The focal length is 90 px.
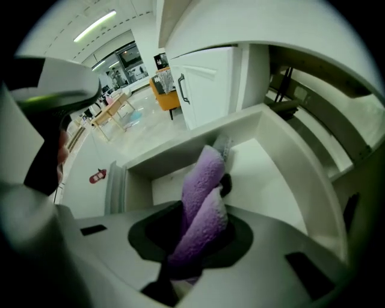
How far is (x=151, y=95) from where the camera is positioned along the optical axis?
1.946m

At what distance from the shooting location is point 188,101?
343 millimetres

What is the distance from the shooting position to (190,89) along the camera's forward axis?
0.247 metres

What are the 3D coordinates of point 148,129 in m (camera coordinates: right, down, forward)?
(-0.600, -0.342, 1.116)

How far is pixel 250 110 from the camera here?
10.1 cm

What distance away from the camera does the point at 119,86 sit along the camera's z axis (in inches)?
101.64

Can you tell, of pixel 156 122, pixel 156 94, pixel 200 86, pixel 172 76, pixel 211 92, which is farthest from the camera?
pixel 156 122

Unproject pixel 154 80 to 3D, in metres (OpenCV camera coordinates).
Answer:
(-0.381, -0.732, 0.699)

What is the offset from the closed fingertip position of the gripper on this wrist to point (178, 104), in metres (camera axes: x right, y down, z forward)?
(-0.160, -0.638, 0.865)

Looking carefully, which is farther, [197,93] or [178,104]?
[178,104]

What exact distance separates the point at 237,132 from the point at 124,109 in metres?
2.733

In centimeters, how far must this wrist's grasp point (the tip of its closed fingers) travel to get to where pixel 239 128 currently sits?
11.2

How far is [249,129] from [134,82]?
15.086 ft

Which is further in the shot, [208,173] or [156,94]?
[156,94]

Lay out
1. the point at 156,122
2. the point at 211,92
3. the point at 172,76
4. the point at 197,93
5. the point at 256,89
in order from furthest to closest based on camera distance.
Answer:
the point at 156,122
the point at 172,76
the point at 197,93
the point at 211,92
the point at 256,89

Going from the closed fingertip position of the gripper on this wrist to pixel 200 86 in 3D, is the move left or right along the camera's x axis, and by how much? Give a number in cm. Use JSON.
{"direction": "right", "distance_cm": 2.3}

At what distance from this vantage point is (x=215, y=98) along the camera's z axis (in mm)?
139

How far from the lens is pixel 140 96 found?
209.1 centimetres

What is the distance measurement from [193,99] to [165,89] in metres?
0.731

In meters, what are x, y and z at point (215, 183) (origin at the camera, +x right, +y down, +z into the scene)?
(0.022, 0.029, 0.088)

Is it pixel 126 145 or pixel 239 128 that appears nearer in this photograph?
pixel 239 128

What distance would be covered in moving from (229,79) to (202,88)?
100 millimetres

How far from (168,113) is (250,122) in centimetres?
134.9

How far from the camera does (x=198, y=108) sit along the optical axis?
26.4cm

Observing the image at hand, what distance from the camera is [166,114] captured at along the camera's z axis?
1.229m

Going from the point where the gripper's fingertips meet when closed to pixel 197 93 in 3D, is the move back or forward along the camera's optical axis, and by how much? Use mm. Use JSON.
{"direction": "forward", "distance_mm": 104}
